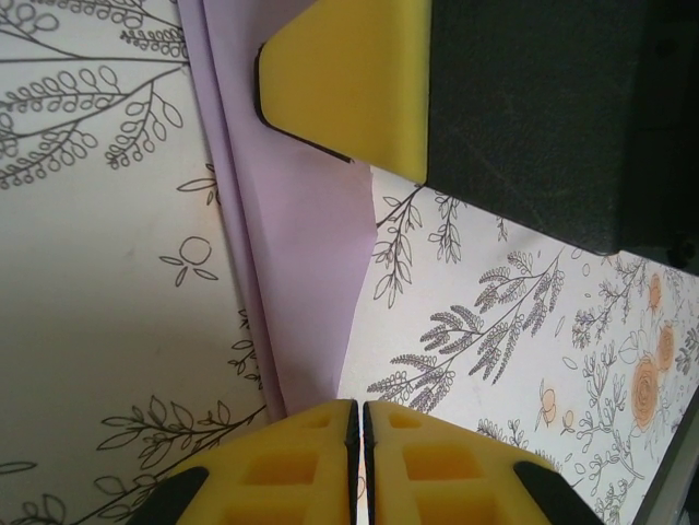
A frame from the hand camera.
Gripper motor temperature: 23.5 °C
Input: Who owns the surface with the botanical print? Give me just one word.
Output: Unknown
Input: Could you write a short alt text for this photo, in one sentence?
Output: Yellow gripper fingers hover over a folded purple sheet on a surface printed with leafy sprigs.
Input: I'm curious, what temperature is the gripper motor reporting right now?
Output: 23.5 °C
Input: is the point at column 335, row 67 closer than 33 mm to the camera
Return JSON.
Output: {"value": false}
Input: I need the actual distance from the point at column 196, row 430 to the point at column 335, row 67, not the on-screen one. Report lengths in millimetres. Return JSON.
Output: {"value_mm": 71}
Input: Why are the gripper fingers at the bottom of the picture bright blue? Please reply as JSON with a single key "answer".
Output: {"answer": "The gripper fingers at the bottom are yellow, not bright blue."}
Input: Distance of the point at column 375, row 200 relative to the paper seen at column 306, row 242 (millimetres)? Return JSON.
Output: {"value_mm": 24}
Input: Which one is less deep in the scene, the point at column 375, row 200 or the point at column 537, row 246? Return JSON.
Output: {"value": "point at column 375, row 200"}
